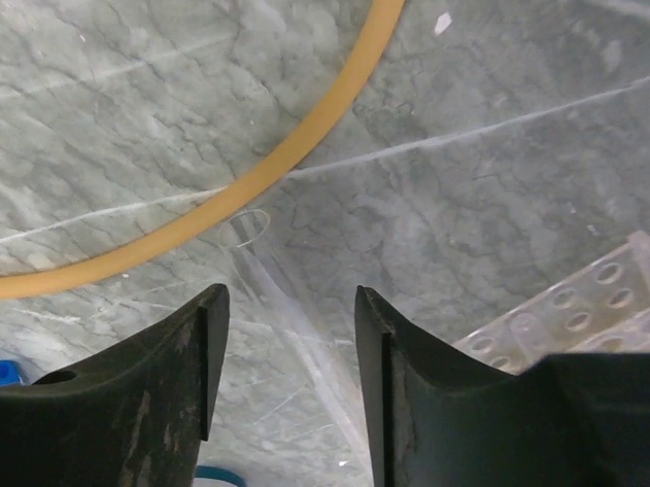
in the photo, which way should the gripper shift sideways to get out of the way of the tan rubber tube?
Right.
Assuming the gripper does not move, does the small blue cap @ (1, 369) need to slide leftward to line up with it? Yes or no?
No.
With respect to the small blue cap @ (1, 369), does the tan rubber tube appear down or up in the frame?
Up.
